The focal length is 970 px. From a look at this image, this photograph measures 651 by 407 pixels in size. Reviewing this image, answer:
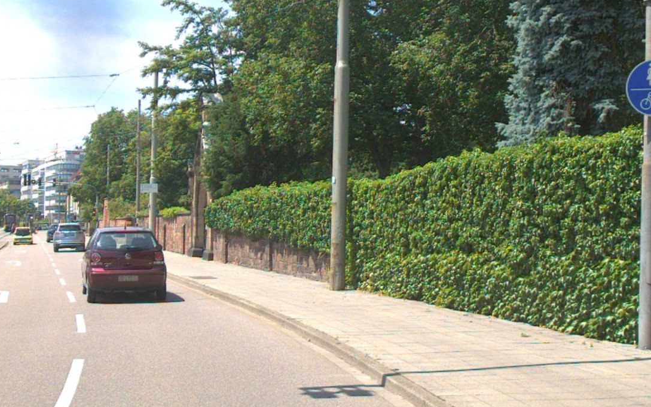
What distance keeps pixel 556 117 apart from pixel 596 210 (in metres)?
4.14

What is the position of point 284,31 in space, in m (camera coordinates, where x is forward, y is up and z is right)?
(34.46, 5.82, -1.46)

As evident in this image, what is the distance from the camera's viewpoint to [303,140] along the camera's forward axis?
3182cm

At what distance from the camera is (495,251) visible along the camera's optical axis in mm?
14953

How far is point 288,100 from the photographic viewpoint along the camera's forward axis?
31489 millimetres

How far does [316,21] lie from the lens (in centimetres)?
3258

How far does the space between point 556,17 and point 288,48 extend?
19.6 metres

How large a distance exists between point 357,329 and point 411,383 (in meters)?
4.55

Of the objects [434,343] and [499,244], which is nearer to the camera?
[434,343]

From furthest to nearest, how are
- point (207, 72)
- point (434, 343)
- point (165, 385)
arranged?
1. point (207, 72)
2. point (434, 343)
3. point (165, 385)

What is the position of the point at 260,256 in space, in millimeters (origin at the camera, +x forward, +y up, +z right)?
(30747, -1610, -2061)

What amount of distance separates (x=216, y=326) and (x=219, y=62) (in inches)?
1124

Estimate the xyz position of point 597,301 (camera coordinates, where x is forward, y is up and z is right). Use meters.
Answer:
(12.22, -1.17, 3.36)

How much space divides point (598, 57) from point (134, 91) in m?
28.6

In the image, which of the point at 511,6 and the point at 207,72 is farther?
the point at 207,72

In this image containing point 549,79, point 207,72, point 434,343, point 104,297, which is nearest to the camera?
point 434,343

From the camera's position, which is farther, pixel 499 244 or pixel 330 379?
pixel 499 244

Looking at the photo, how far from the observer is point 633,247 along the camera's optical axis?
11.5m

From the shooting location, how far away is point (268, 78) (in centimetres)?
3252

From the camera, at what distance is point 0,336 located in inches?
542

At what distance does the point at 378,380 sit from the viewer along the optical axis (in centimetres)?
958

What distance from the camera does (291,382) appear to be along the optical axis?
9.52 metres

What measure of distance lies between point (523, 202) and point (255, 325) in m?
4.36
